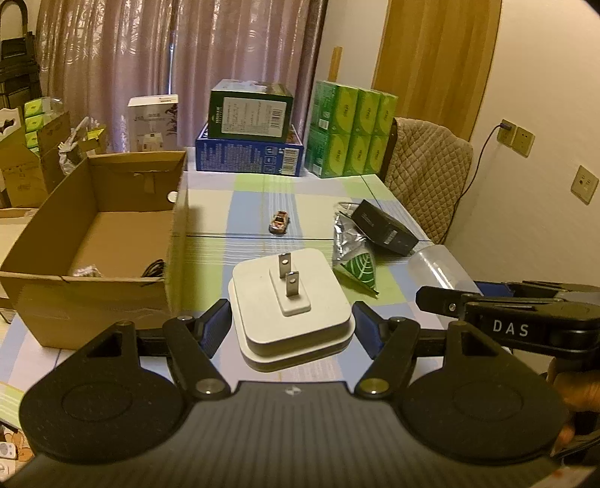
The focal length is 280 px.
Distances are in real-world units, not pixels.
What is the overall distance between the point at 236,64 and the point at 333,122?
1.102 m

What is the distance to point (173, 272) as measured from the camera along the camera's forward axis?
11.62 inches

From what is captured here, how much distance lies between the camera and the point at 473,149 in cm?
94.2

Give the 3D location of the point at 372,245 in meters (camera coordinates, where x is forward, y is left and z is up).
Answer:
(0.483, -0.141, -0.015)

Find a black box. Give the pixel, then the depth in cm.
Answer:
(386, 227), 45.0 cm

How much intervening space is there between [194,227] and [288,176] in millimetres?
326

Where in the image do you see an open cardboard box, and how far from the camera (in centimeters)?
[101, 233], 44.2 centimeters

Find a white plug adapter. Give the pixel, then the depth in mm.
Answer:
(290, 306), 129 mm

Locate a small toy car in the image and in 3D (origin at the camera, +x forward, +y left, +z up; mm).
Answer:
[279,222], at (535, 25, 28)

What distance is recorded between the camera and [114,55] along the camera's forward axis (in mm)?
1148

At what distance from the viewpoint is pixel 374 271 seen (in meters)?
0.458

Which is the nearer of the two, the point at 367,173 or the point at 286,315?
the point at 286,315

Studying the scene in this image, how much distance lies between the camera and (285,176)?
0.741m

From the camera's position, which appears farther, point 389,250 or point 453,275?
point 389,250

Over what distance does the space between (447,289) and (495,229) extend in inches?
37.82

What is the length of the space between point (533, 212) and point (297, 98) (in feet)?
4.489

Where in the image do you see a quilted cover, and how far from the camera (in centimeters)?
(427, 169), 94.0 centimeters

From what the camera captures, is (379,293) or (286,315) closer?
(286,315)

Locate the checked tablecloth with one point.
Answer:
(232, 210)

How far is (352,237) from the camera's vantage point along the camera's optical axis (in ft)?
1.647

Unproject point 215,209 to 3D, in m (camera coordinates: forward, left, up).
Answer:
(0.567, 0.162, 0.058)

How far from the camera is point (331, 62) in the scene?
109.8cm

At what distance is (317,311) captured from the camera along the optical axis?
130 mm
